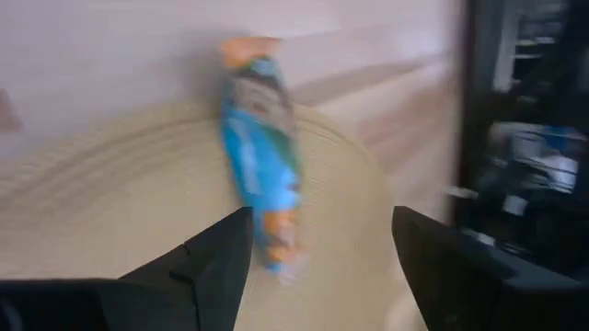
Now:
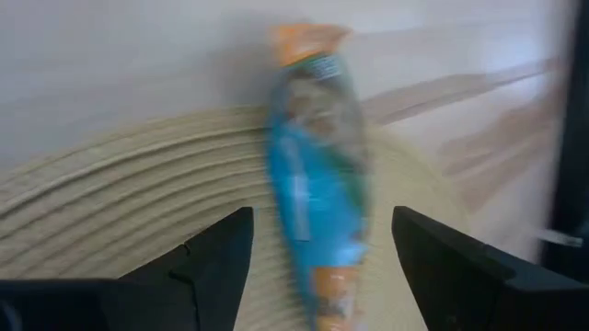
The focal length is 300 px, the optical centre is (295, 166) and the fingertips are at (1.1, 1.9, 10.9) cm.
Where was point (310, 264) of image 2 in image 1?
[260, 210]
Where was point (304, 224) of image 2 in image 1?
[255, 183]
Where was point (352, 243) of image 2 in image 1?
[291, 193]
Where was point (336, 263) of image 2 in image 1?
[280, 208]
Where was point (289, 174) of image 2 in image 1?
[241, 147]
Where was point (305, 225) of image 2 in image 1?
[256, 182]
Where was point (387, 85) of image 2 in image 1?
[312, 76]
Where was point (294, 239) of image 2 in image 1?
[247, 192]
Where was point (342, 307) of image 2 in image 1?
[286, 239]
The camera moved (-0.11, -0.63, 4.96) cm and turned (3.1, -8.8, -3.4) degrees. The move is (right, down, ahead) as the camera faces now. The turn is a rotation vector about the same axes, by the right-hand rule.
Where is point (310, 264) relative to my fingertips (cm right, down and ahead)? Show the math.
In image 1: (260, 210)
Lens distortion: small
Without the rotation = (260, 210) rotated by (-3.1, 8.8, 3.4) degrees = (303, 226)
Disparity in y = 226 - 264 = -38 px
Pixels from centre = 226 - 166 = 60 px
Depth = (focal length × move down - pixels from centre × move ahead) / disparity = (300 × (-0.63) - 60 × 4.96) / (-38) = (-189 - 297.6) / (-38) = -486.6 / (-38) = 12.8 cm
Right of the camera = (x - centre x) × depth / focal length = (310 - 295) × 12.8 / 300 = 0.6 cm
Down from the camera = (y - centre y) × depth / focal length = (264 - 166) × 12.8 / 300 = 4.2 cm
From the fingertips = (right, down, depth) - fingertips = (0.6, 4.2, 12.8) - (1.1, 1.9, 10.9) = (-0.5, 2.3, 1.9) cm
If I closed now, would that point be between the fingertips? no
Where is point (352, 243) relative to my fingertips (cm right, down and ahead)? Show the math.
In image 1: (291, 193)
Lens distortion: small
Without the rotation = (291, 193) rotated by (-3.1, 8.8, 3.4) degrees = (335, 211)
Disparity in y = 211 - 243 = -32 px
Pixels from centre = 211 - 166 = 45 px
Depth = (focal length × move down - pixels from centre × move ahead) / disparity = (300 × (-0.63) - 45 × 4.96) / (-32) = (-189 - 223.2) / (-32) = -412.2 / (-32) = 12.9 cm
Right of the camera = (x - centre x) × depth / focal length = (352 - 295) × 12.9 / 300 = 2.5 cm
Down from the camera = (y - centre y) × depth / focal length = (243 - 166) × 12.9 / 300 = 3.3 cm
From the fingertips = (right, down, depth) - fingertips = (2.5, 3.3, 12.9) - (1.1, 1.9, 10.9) = (1.4, 1.4, 2.0) cm
If I closed now, would that point be between the fingertips? no
